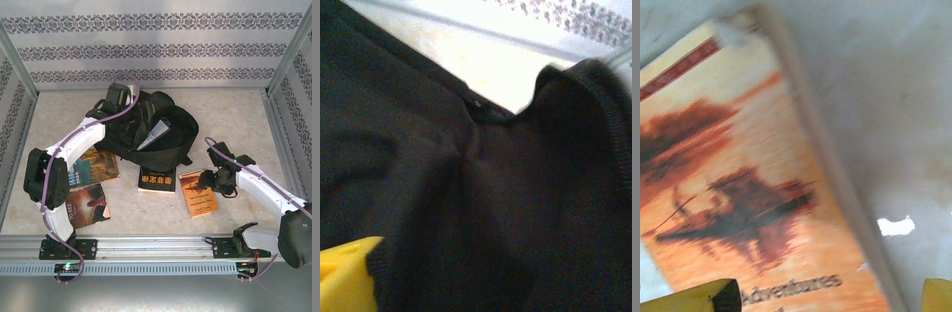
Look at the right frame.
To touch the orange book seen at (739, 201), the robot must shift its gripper 3.7 cm to the left, 1.2 cm up and 3.7 cm forward.
